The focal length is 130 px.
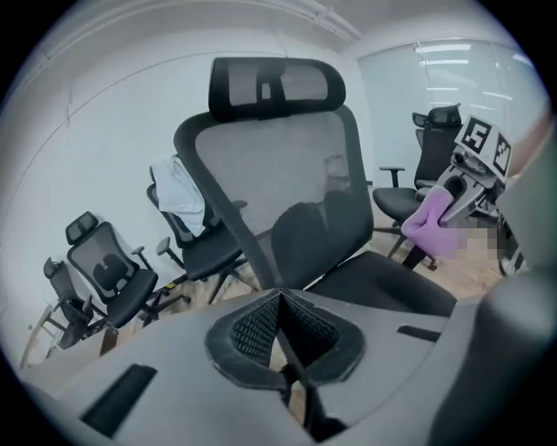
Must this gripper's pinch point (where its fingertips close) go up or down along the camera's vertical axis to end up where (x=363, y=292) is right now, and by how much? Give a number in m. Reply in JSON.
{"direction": "down", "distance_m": 0.167}

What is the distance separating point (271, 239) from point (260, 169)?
0.16 m

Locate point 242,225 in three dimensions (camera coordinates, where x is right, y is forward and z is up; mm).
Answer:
(-76, 270, 0)

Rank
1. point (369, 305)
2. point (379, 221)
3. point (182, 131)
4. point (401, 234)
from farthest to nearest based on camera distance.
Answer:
point (379, 221) > point (401, 234) > point (369, 305) > point (182, 131)

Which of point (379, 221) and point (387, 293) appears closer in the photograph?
point (387, 293)

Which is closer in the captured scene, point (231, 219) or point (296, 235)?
point (231, 219)

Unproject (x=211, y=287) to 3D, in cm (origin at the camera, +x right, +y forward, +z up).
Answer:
(-62.8, 109.3, -58.1)

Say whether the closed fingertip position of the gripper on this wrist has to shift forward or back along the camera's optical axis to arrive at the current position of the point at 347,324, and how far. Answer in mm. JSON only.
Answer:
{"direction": "back", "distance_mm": 56}

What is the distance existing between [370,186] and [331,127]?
8.149ft

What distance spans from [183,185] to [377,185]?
9.654ft

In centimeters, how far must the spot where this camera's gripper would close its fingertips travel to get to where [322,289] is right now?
38.9

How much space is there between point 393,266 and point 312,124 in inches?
21.92

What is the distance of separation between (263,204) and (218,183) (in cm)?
10.3

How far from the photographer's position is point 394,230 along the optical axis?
38.46 inches

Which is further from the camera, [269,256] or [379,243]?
[379,243]

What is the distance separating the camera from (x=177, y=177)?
83.1cm

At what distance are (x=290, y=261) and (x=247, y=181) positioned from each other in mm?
214

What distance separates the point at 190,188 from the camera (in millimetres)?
897

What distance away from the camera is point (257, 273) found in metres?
0.28

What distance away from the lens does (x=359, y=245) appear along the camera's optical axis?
438mm

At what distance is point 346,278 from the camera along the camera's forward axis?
43.3 centimetres

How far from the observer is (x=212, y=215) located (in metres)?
1.06

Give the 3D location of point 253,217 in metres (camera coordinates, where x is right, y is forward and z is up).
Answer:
(-0.054, 0.280, 0.017)

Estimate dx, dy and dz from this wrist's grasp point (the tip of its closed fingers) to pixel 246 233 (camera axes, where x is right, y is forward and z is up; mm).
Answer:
(-76, 163, 35)

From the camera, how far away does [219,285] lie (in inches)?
37.73

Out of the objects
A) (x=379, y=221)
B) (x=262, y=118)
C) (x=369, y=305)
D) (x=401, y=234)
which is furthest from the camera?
(x=379, y=221)

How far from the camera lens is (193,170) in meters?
0.22
